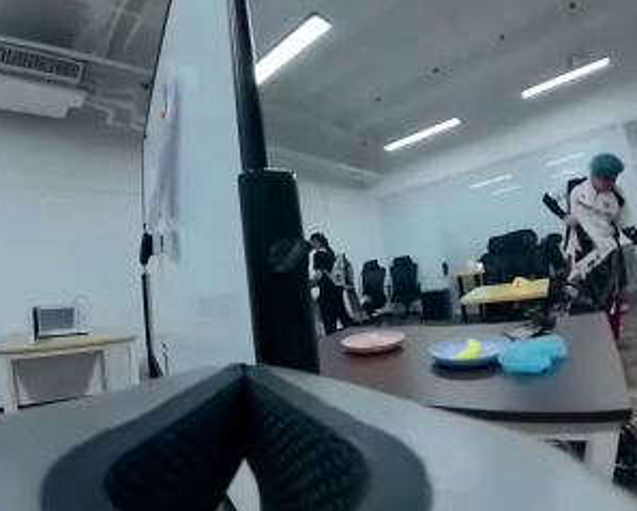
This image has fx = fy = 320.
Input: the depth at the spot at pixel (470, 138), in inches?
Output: about 207.0 in
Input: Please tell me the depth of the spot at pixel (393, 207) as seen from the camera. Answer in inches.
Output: about 247.4 in
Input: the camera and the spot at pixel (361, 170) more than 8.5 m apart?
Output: no
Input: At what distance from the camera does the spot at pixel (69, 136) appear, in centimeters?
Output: about 247.6 cm
